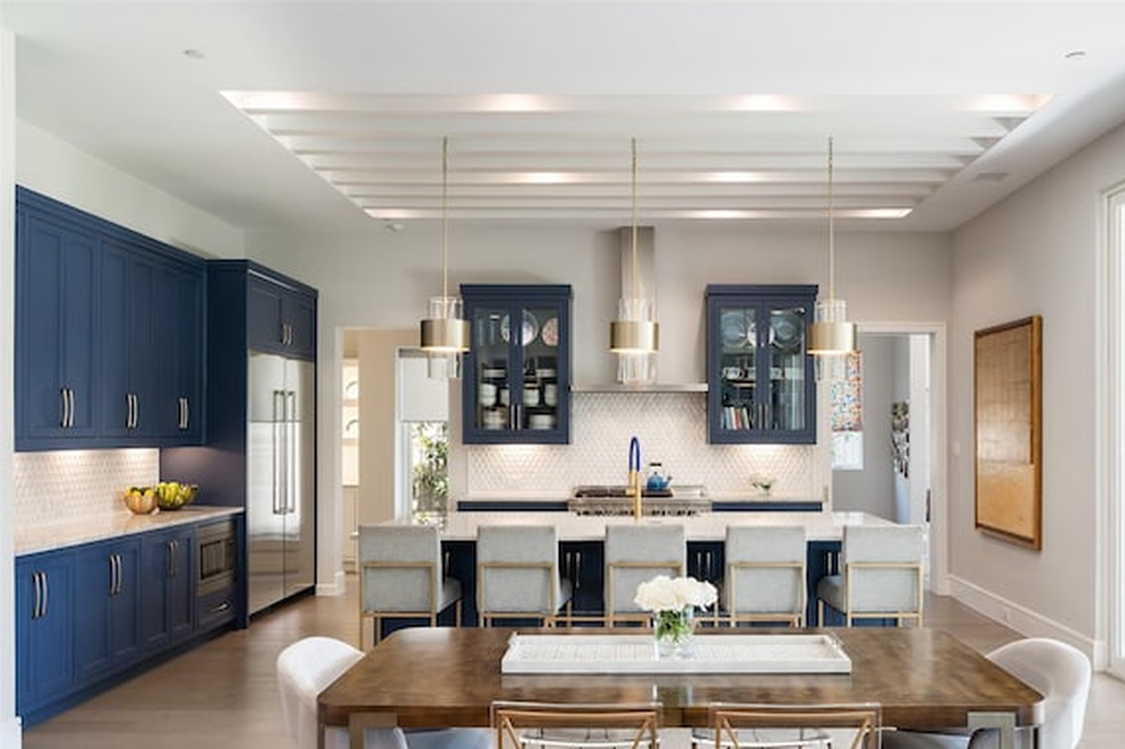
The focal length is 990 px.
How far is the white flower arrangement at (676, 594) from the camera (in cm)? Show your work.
Endpoints: (634, 598), (717, 591)
Real size ≈ 23.6 cm
Apparent size = sqrt((717 - 634)^2 + (598 - 591)^2) = 83 px
Distance from the camera = focal length * real size / apparent size = 990 * 23.6 / 83 = 281.5 cm
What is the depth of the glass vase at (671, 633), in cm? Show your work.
Endpoints: (673, 609), (673, 658)
Real size ≈ 14.2 cm
Apparent size = 658 - 609 = 49 px
Distance from the camera = focal length * real size / apparent size = 990 * 14.2 / 49 = 286.9 cm
